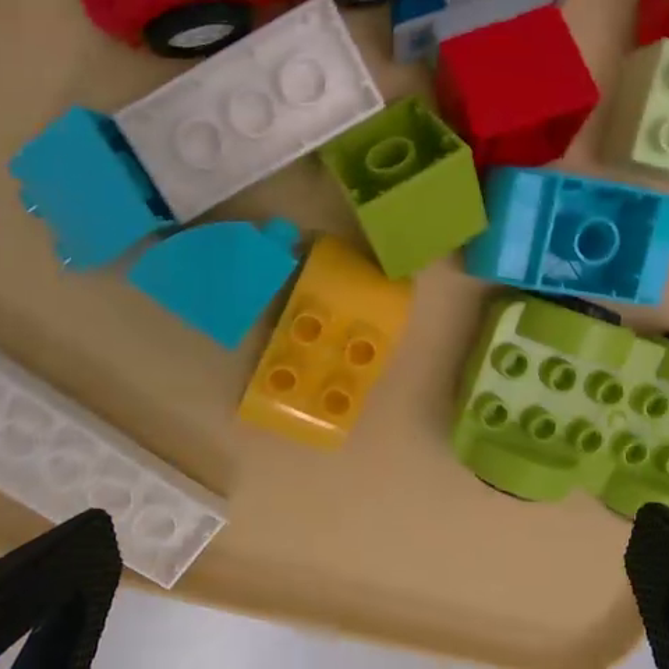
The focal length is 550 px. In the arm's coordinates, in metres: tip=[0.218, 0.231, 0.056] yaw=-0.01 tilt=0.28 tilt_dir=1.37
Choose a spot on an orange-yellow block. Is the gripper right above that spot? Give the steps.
Orange-yellow block: at (340, 326)
Spot straight below the gripper: (362, 419)
Gap right in the picture: about -0.006 m
Gap up in the picture: about 0.028 m
Picture right, in the arm's axes = (cos(yaw), sin(yaw)) = (cos(-0.01), sin(-0.01)) = (1.000, -0.010)
Picture up, in the arm's axes = (-sin(yaw), cos(yaw)) = (0.010, 1.000)
Move = gap right * picture right + gap up * picture up = -0.006 * (1.000, -0.010) + 0.028 * (0.010, 1.000) = (-0.006, 0.028) m
Goal = tip + move = (0.218, 0.231) + (-0.006, 0.028) = (0.212, 0.259) m
Length of the move = sqrt((-0.006)^2 + 0.028^2) = 0.029 m
Lined up (within 0.02 m)? 0.029 >= 0.02, so no
